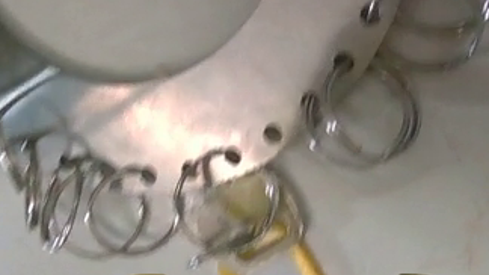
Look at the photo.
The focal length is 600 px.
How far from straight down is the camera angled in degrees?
Roughly 21 degrees
